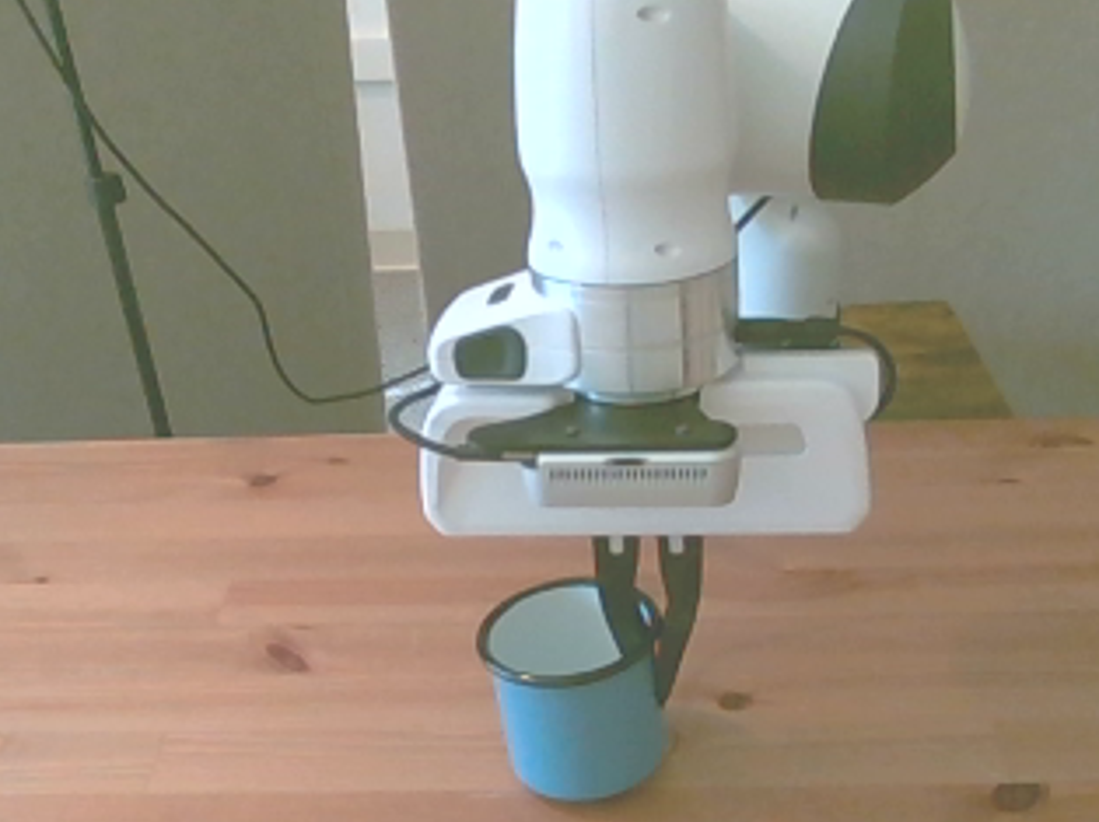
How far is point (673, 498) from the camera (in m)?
0.594
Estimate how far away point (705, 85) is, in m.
0.502
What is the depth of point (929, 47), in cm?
54.0
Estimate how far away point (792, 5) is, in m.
0.553
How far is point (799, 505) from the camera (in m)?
0.588
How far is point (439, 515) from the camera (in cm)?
61.2
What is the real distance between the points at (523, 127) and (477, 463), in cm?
14.9
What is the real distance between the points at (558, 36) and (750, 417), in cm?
17.5
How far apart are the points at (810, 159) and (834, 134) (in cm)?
1.6
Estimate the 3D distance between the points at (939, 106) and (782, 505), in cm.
17.5
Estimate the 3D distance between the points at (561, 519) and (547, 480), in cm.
2.0
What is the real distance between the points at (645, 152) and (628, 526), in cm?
17.2
